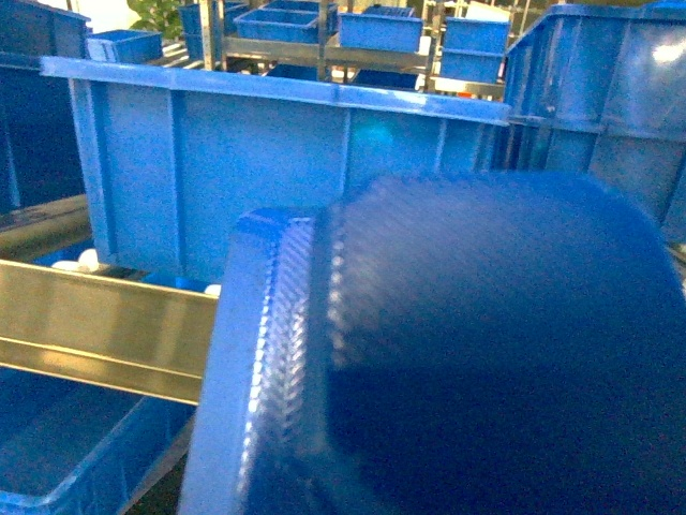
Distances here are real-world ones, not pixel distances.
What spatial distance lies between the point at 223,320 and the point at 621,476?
67 mm

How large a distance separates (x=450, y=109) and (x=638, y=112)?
0.512 metres

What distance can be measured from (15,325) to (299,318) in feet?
1.264

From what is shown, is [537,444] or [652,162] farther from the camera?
[652,162]

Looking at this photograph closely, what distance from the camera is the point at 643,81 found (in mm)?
624

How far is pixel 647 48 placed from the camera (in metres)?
0.609

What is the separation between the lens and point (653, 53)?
610 millimetres

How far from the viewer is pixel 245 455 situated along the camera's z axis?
0.205 ft

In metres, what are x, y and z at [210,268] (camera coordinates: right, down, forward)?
(-0.117, 0.001, 0.356)

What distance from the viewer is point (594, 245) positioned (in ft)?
0.208

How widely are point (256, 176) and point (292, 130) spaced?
4.5 centimetres

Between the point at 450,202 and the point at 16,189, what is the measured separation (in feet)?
1.636

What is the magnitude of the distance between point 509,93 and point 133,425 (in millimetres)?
890

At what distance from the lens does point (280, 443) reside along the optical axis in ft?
0.198

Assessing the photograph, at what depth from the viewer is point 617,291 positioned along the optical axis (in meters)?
0.060

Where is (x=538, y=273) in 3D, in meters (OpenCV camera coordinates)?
(0.026, 0.001, 0.061)

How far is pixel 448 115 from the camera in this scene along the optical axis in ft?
0.956

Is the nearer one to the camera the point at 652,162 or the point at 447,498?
the point at 447,498

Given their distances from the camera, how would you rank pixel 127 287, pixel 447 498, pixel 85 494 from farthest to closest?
pixel 85 494, pixel 127 287, pixel 447 498

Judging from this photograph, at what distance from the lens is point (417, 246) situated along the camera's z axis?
63 millimetres

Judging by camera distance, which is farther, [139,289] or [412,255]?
[139,289]

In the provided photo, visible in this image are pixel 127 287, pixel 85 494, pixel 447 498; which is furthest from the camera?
pixel 85 494

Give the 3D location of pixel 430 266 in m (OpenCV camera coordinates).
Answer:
(0.011, 0.000, 0.061)
